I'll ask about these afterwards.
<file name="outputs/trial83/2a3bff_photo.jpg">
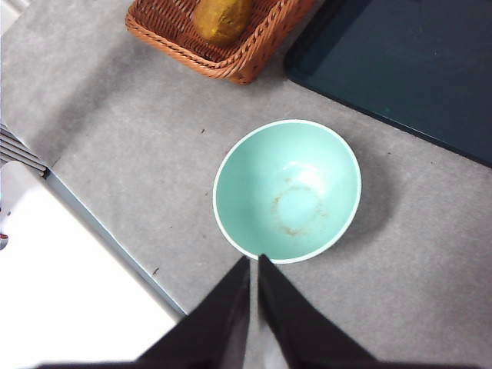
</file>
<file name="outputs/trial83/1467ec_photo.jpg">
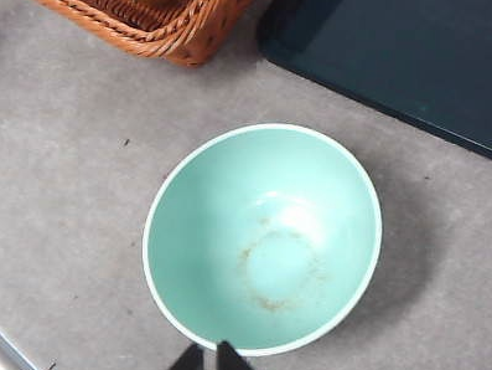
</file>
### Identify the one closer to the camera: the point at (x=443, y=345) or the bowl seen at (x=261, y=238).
The point at (x=443, y=345)

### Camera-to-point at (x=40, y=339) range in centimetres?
34.5 cm

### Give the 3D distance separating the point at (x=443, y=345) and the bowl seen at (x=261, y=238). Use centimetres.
11.1 cm

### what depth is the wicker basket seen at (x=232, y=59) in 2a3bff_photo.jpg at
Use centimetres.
32.9 cm

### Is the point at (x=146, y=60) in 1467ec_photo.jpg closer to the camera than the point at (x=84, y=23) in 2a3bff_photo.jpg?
Yes

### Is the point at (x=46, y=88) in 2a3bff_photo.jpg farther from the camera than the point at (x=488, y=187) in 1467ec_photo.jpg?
Yes

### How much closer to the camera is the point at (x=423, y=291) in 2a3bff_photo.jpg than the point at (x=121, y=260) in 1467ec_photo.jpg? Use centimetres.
8.8 cm

